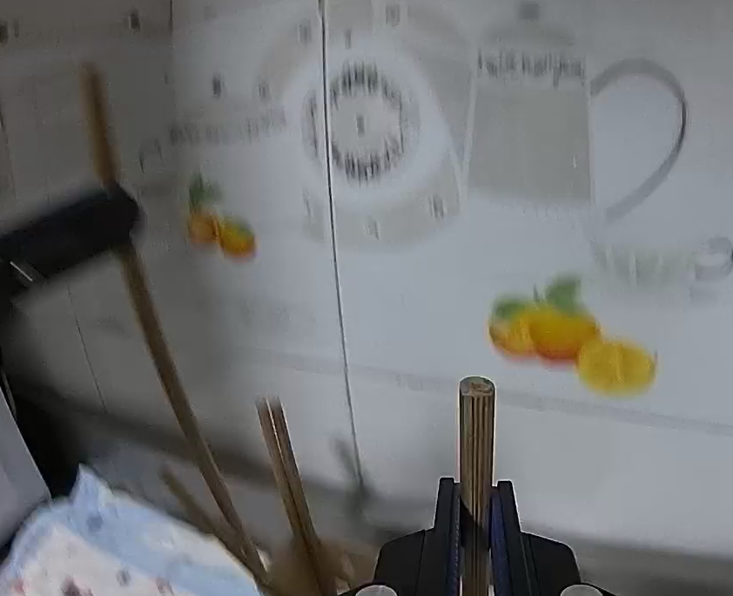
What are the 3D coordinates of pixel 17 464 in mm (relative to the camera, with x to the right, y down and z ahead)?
(-431, 178, 524)

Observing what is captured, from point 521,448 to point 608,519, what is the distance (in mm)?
84

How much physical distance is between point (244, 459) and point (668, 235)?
38.1cm

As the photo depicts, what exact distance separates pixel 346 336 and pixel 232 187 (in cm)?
12.8

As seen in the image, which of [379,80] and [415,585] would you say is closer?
[415,585]

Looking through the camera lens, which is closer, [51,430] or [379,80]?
[379,80]

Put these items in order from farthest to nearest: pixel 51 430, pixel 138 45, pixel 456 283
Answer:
pixel 51 430 > pixel 138 45 > pixel 456 283

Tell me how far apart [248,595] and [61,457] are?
35.1 centimetres

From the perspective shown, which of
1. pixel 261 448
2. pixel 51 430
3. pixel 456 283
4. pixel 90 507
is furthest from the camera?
pixel 51 430

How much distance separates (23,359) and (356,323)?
1.770 feet

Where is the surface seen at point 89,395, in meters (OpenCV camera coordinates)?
(-0.326, 0.100, 0.557)

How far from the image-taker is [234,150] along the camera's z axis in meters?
0.341

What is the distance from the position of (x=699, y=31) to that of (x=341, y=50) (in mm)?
190

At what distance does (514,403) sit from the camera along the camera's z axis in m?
0.320

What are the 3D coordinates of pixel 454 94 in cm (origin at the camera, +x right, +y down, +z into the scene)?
(4.3, -10.8, 26.6)

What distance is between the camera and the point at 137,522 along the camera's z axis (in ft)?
1.684

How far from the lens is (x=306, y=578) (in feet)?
1.063

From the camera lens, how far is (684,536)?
0.297 m

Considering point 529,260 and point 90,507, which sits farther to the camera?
point 90,507

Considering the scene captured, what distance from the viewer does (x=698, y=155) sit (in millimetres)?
220

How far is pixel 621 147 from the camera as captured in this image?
0.238 meters

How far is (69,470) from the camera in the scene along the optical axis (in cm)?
60.9

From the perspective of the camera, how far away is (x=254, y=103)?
12.66 inches
